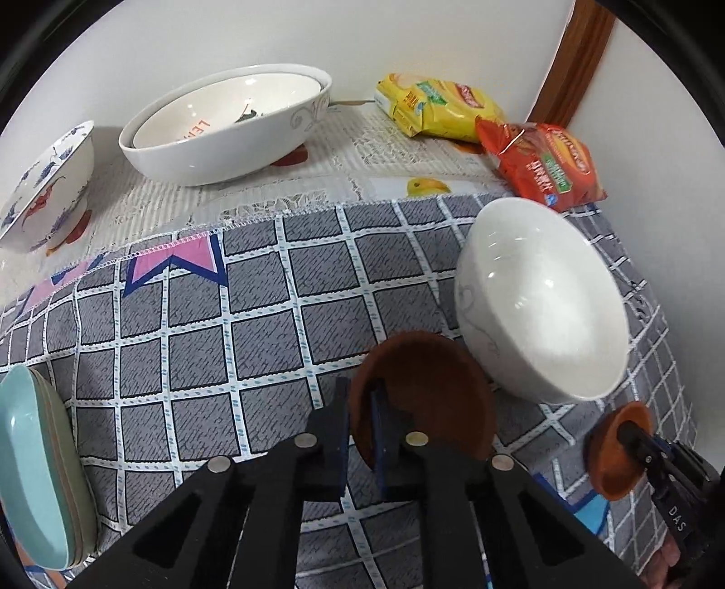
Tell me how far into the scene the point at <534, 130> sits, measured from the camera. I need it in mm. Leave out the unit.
192
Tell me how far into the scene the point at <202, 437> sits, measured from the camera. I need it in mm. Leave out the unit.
119
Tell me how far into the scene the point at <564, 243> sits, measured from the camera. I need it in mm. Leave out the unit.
145
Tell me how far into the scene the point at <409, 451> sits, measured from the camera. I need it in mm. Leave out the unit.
73
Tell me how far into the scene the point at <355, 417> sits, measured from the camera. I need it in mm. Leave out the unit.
103
